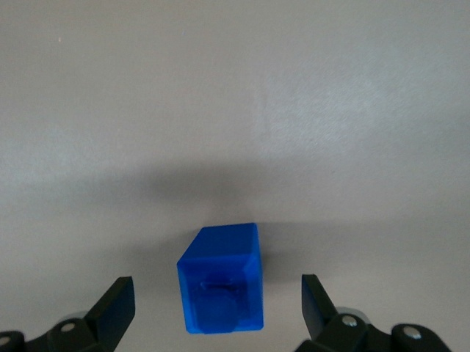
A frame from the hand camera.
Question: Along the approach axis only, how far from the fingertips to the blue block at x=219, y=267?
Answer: about 0.2 inches

